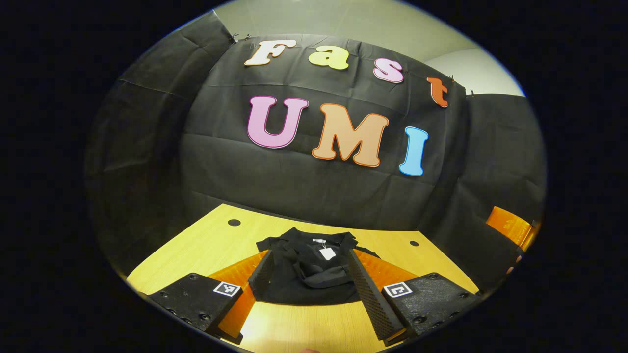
Tell me the distance between the black cloth wall near 314,186 and the spot at pixel 355,226. (Unit: centimetres) No need to be exact. Number only. -> 32
Could you work out the distance between the worktop near 196,250 and the black garment near 314,269 (centimetres)? No need to be exact. Number only. -> 34
Give the range difference of the black cloth wall near 314,186 relative to the black garment near 314,269. (Unit: centimetres) No need to be exact. Number only. -> 38
For the spot at pixel 281,279 and the spot at pixel 355,226, whose distance to the camera is larger? -> spot at pixel 355,226
Need to know the nearer one: the spot at pixel 260,172 or the worktop near 196,250. -> worktop near 196,250
